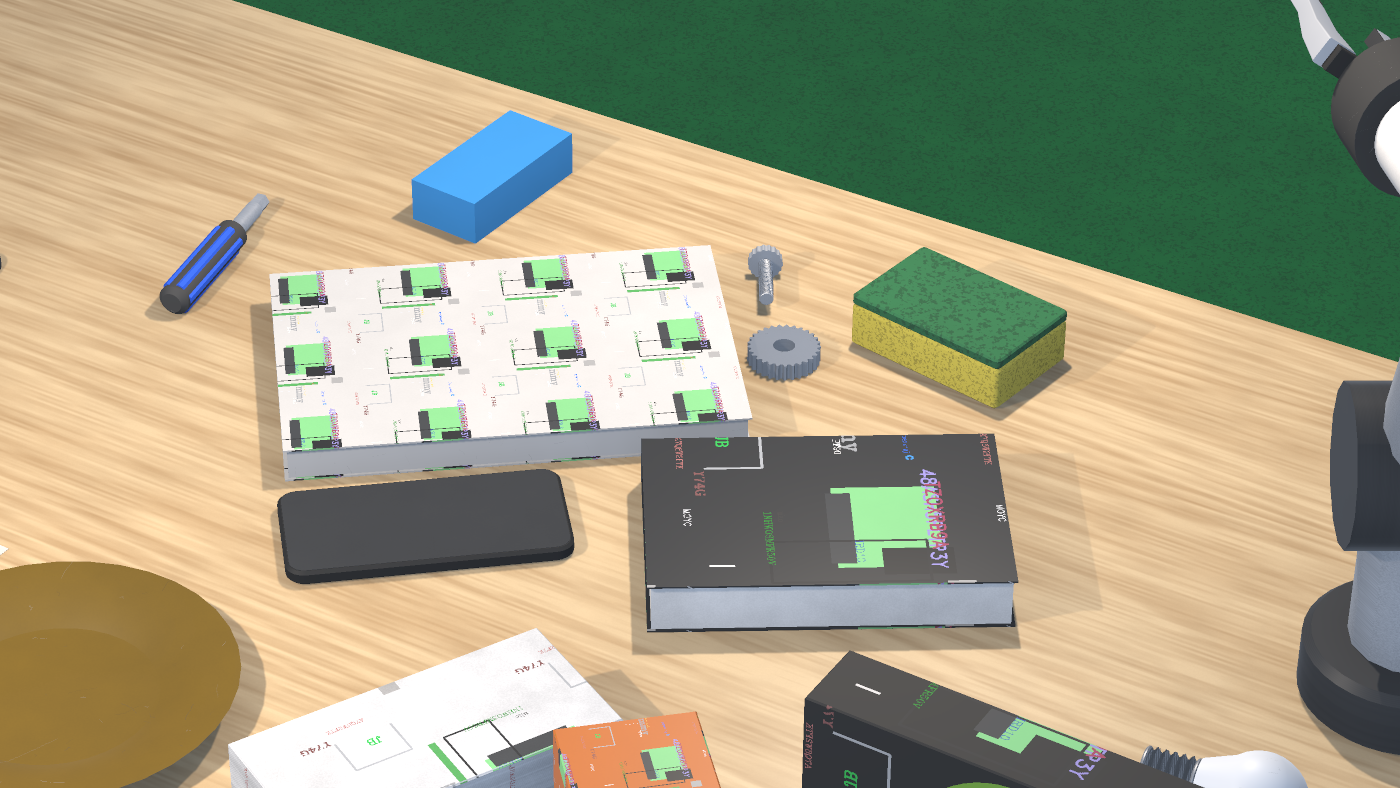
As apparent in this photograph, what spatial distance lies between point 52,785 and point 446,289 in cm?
43.1

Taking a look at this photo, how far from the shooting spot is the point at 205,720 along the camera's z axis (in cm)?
184.6

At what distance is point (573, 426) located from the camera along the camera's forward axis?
2.031m

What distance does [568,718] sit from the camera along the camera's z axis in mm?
1813

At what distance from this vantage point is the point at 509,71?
403.9cm

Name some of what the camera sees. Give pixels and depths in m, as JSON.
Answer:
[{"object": "gear", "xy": [783, 352], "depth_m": 2.105}, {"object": "phone", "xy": [424, 526], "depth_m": 1.979}]

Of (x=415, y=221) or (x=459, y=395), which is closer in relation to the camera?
(x=459, y=395)

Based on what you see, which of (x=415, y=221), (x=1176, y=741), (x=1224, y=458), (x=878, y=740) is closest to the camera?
(x=878, y=740)

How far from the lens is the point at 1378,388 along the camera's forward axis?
1798 millimetres

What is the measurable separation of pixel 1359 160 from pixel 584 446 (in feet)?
1.376

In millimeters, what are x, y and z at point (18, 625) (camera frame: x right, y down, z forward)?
(-330, 112, 1916)

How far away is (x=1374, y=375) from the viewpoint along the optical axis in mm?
2108

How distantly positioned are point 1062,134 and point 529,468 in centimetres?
198.8

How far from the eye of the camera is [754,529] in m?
1.947

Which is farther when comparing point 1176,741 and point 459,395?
point 459,395

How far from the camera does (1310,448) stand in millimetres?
2053

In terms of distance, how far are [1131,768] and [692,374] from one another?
1.452 feet

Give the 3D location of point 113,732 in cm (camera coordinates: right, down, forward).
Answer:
(-27.5, 15.9, 185.4)
